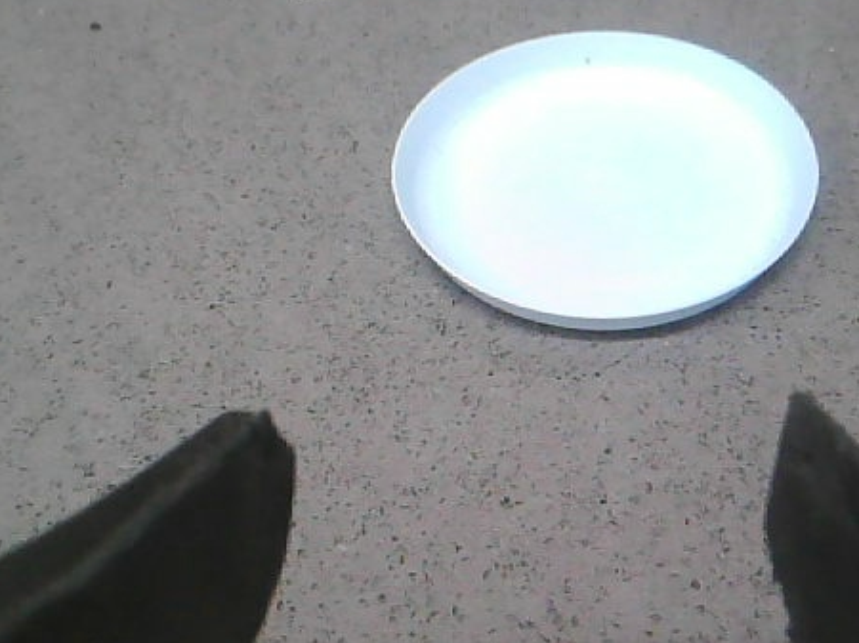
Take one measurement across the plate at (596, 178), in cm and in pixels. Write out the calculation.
Physical size ≈ 18.1 cm
Edges: (394, 180), (817, 180)
Apparent size = 817 - 394 = 423 px
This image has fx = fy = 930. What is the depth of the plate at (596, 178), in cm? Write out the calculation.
Depth = focal length * physical size / apparent size = 930 * 18.1 / 423 = 39.8 cm
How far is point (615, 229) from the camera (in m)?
0.408
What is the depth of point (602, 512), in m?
0.320
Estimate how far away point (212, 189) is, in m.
0.434
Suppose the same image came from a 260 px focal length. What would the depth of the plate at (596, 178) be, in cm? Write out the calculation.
Depth = focal length * physical size / apparent size = 260 * 18.1 / 423 = 11.1 cm
